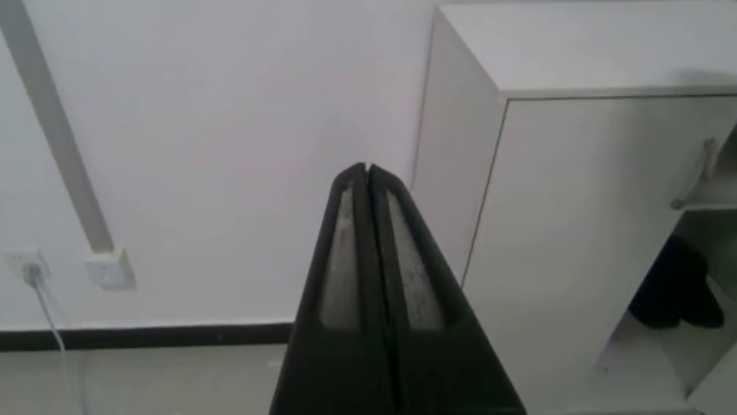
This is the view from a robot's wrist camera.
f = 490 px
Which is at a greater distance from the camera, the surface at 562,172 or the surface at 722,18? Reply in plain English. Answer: It's the surface at 722,18.
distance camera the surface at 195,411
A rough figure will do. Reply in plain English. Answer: Its depth is about 94 cm.
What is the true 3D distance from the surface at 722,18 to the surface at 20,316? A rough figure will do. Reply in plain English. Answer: roughly 125 cm
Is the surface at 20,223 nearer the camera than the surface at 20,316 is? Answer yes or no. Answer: Yes.
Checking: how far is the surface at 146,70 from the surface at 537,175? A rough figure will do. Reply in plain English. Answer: Close to 52 cm.
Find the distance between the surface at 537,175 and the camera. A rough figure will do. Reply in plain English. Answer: I'd say 49 cm.
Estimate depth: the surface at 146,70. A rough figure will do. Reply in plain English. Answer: It's roughly 64 cm from the lens.
